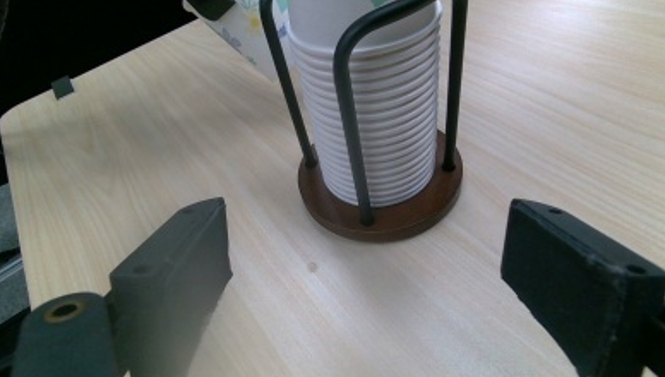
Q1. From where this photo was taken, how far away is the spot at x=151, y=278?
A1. Roughly 6.5 cm.

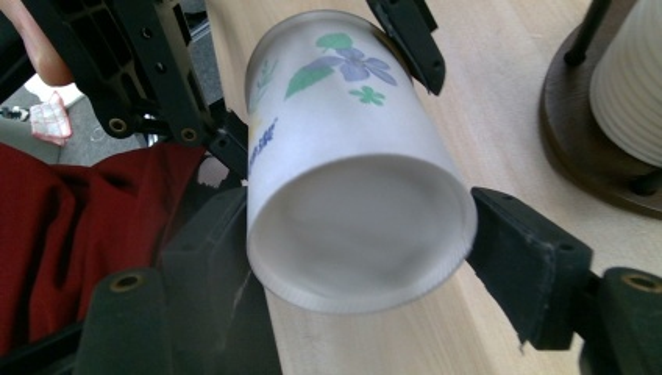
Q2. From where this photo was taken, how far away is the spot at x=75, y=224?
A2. Roughly 29.4 cm.

